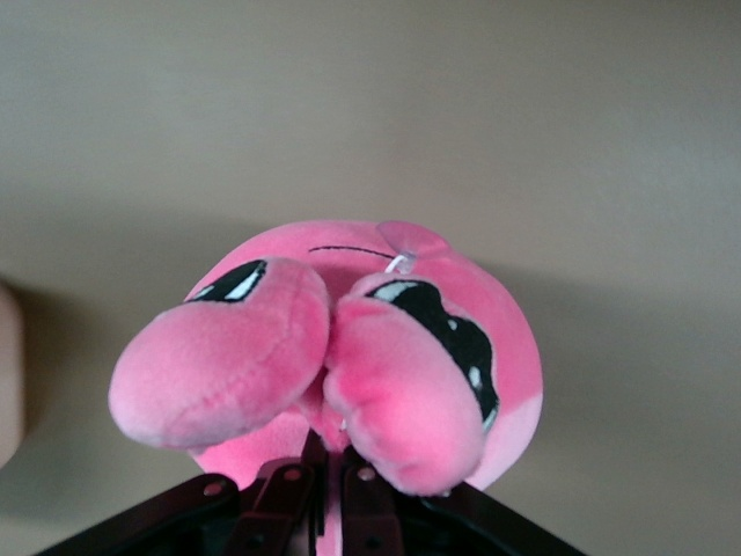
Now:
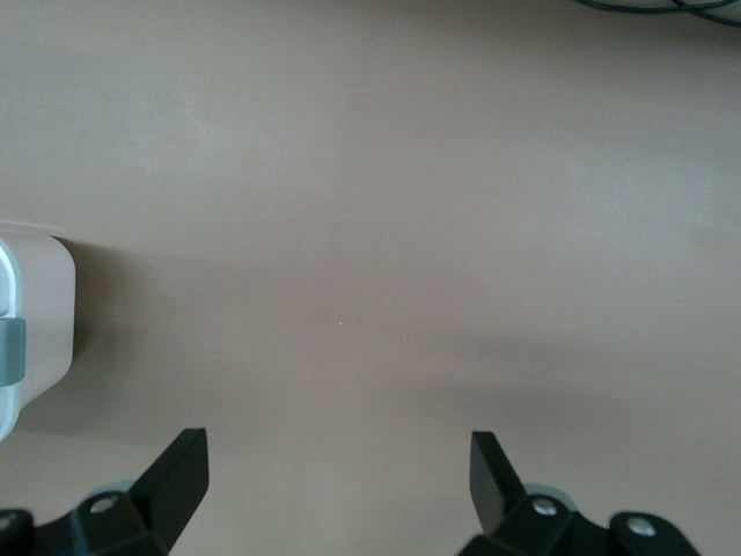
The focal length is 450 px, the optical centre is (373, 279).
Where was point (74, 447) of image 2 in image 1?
[30, 538]
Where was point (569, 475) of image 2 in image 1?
out of view
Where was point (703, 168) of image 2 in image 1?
out of view
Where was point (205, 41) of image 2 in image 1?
out of view
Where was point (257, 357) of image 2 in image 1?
hidden
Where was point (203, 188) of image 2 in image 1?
[186, 209]
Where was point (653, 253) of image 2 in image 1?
out of view
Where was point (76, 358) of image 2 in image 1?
[29, 429]
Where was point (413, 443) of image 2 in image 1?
out of view
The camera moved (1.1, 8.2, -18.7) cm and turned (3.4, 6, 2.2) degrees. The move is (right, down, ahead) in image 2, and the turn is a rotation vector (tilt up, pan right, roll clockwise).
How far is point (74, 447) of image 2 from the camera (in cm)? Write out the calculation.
Same point in image 1: (30, 538)
Lens distortion: small
Corrected for the turn = (30, 538) rotated by (-3.4, -6, -2.2) degrees = (-55, 618)
Parallax in y = 618 - 447 = 171 px
Pixels from centre = 618 - 279 = 339 px
Depth = (focal length * move down - pixels from centre * move ahead) / parallax = (450 * 8.2 - 339 * (-18.7)) / 171 = (3690 - (-6339.3)) / 171 = 10029.3 / 171 = 58.7 cm
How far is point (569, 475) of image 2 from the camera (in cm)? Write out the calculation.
Same point in image 1: out of view, so can't triangulate
Depth by eye: about 62.4 cm
